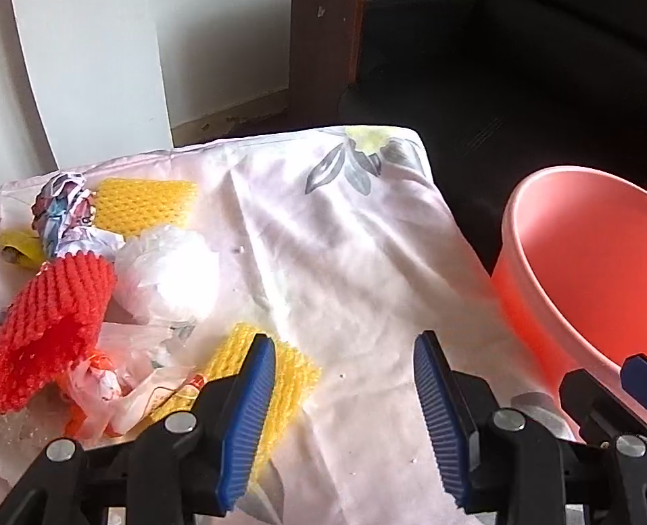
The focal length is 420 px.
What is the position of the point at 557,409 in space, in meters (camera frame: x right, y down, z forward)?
(0.128, 0.083, 0.194)

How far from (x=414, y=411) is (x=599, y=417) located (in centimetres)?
11.0

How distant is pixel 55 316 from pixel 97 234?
0.12 meters

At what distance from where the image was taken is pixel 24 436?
17.5 cm

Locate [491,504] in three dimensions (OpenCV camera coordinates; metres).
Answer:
(0.032, 0.048, 0.066)

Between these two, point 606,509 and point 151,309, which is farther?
point 151,309

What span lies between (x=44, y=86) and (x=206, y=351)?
2.307ft

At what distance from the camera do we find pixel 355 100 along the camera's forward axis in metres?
0.73

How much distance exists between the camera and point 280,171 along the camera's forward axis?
1.061ft

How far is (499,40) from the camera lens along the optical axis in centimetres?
85.6

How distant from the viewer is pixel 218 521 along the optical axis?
165 mm

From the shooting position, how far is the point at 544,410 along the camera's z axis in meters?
0.19

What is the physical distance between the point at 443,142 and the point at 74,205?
0.55 m

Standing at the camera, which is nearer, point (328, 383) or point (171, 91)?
point (328, 383)

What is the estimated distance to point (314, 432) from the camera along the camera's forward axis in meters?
0.20

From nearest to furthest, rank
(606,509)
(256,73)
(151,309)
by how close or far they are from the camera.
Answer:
(606,509) < (151,309) < (256,73)

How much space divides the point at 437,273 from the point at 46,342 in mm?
224

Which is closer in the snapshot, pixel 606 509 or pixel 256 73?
pixel 606 509

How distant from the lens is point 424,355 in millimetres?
110

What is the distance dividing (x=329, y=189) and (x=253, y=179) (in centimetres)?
6.0

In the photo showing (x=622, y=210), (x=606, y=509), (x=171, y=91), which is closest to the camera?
(x=606, y=509)

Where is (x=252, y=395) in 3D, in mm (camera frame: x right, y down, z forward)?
(-18, 33, 98)

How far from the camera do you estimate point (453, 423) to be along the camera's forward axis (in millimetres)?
80
